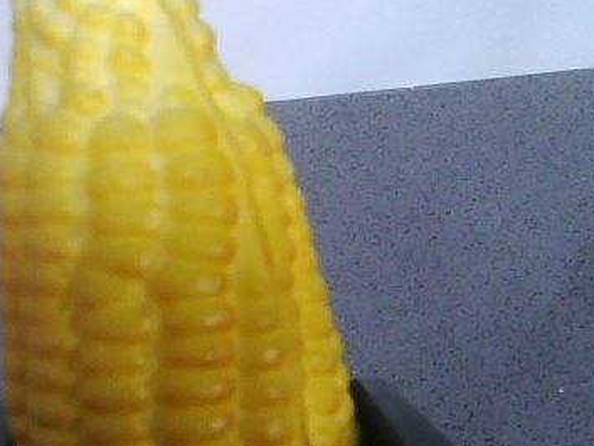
Input: Say the depth of the speckled dark grey tabletop at pixel (552, 270). No need to be exact.
Output: Around 566mm.
Input: How far back from the lens is the bright yellow husked corn cob at pixel (162, 337)? No need to be exact.
Output: Around 89mm.
Input: 140mm — is the surface at (153, 132) closer than that to the camera?
Output: Yes.
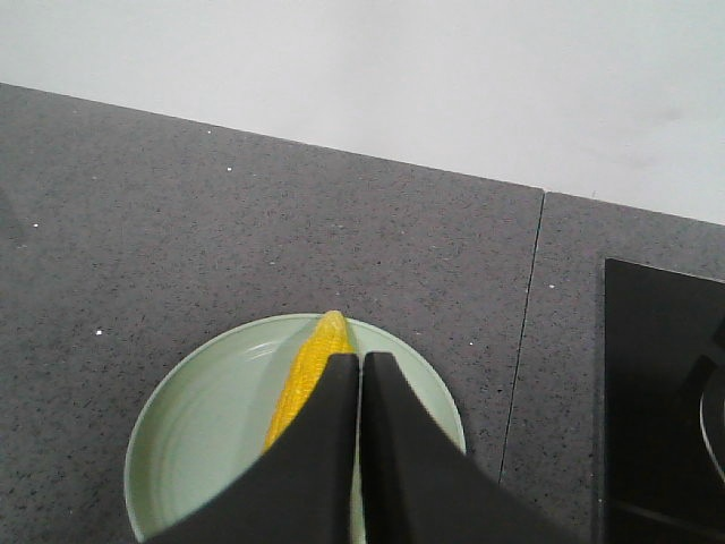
Input: Say the depth of the green plate at pixel (204, 421). No need to be exact.
Output: Around 360mm.
Input: How far back from the lens is the surface at (508, 74)? No need to be exact.
Output: Around 539mm.
Input: 200mm — is the surface at (274, 467) closer than that to the camera?
Output: Yes.
